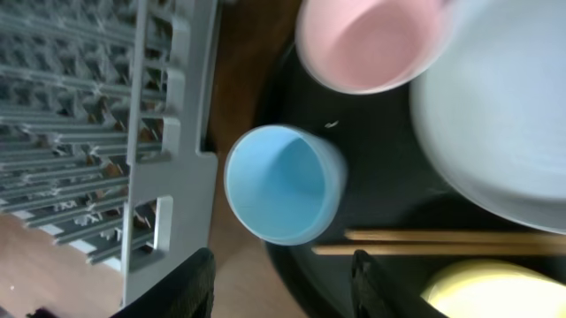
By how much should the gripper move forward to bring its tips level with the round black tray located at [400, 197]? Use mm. 128
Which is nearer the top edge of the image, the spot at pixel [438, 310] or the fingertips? The fingertips.
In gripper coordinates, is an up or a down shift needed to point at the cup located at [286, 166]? down
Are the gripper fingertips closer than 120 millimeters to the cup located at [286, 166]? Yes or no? No.
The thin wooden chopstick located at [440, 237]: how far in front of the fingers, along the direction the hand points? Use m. 0.104
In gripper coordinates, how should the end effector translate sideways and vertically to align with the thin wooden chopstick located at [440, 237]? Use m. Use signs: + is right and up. 0.123, -0.076
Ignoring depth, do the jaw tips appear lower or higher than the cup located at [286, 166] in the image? Lower.
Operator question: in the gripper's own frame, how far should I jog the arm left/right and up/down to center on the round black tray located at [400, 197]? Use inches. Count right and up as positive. 3.8, -2.2
